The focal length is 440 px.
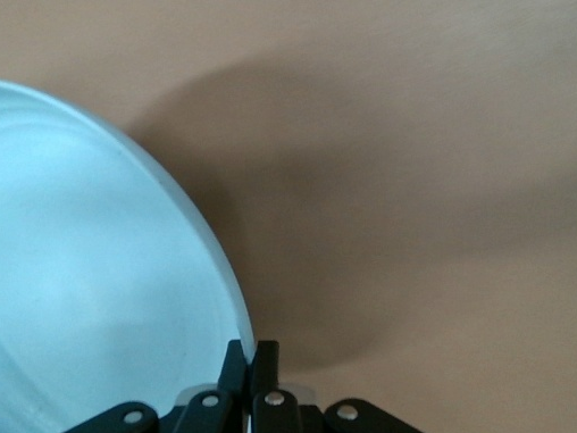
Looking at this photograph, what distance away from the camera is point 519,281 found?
26.4 cm

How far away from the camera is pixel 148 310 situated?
177 millimetres

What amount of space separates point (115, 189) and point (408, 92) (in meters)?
0.168

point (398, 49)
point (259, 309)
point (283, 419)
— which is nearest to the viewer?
point (283, 419)

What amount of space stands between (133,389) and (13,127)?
118 mm

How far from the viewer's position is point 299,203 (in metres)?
0.273

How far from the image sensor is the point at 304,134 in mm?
262

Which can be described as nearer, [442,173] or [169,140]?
[442,173]

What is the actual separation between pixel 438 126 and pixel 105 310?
0.196m

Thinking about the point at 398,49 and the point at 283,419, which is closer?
the point at 283,419

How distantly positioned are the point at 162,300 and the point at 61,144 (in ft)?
0.228

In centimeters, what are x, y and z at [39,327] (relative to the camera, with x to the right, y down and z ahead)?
(-10.8, 4.8, 19.0)

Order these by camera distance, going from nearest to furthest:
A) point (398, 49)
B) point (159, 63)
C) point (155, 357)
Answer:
1. point (155, 357)
2. point (398, 49)
3. point (159, 63)

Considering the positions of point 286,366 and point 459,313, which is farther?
point 286,366

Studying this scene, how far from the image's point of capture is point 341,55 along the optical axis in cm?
24.6

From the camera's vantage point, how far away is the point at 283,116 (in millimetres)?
261

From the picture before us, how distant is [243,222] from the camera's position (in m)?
0.282

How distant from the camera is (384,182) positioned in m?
0.262

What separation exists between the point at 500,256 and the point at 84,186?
0.228 meters

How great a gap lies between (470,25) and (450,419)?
0.810ft

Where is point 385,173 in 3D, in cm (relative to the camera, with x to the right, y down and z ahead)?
(5.7, -2.6, 26.0)

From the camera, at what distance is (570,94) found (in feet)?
0.762

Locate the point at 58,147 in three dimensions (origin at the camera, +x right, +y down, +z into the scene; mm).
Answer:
(-83, -25, 157)
